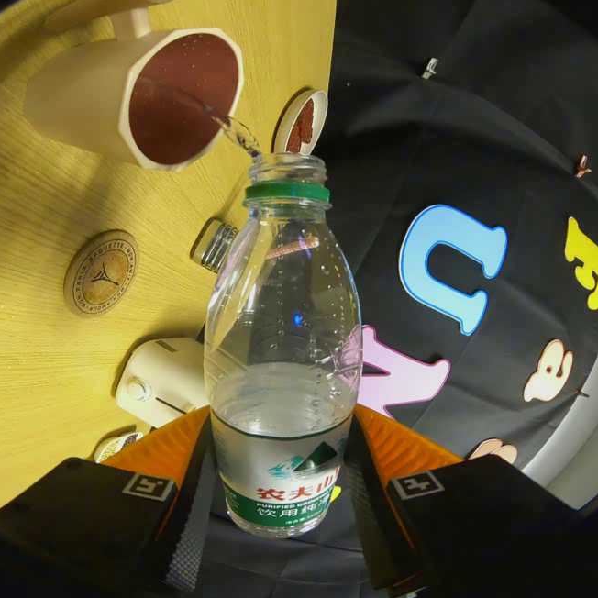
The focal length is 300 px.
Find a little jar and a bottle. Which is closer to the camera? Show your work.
Little jar: at (213, 245), depth ≈ 41.1 cm
Bottle: at (283, 334), depth ≈ 9.5 cm
Comparison: 9.5 < 41.1
Closer: bottle
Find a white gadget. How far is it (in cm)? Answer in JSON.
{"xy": [162, 379], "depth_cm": 33.2}
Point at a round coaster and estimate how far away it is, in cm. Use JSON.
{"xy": [102, 273], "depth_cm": 24.3}
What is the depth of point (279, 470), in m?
0.09
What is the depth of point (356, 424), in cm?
11.6
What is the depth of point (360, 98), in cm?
75.9
